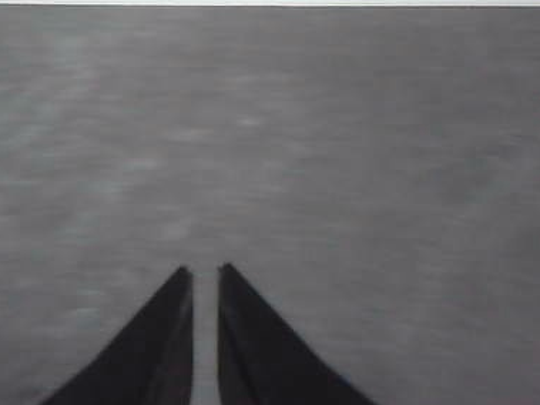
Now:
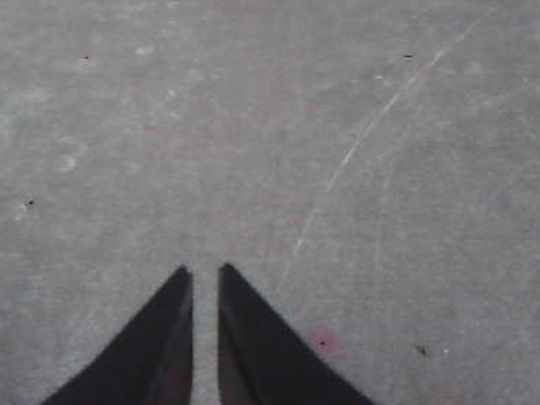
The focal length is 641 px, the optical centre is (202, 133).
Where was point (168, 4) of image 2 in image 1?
[274, 76]
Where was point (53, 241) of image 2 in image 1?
hidden
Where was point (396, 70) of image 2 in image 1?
[509, 151]
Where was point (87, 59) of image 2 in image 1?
[194, 127]
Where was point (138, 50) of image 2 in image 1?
[244, 120]
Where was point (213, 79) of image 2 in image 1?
[316, 152]
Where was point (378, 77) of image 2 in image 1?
[488, 158]
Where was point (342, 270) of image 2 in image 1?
[447, 362]
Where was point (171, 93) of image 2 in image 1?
[274, 165]
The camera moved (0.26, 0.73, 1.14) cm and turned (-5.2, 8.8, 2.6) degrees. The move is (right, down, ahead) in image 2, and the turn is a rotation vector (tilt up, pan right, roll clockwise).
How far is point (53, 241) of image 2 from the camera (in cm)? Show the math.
Same point in image 1: hidden, so can't triangulate
Estimated depth ≈ 30.0 cm
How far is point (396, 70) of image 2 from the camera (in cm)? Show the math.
Same point in image 1: (509, 151)
Lens distortion: small
With the camera's turn undone = (509, 151) rotated by (5.2, -8.8, -2.6) degrees = (395, 82)
Disparity in y = 82 - 70 = 12 px
Pixels from centre = 82 - 133 = -51 px
Depth = (focal length * move down - pixels from centre * move ahead) / disparity = (641 * 0.73 - (-51) * 1.14) / 12 = (467.93 - (-58.14)) / 12 = 526.07 / 12 = 43.8 cm
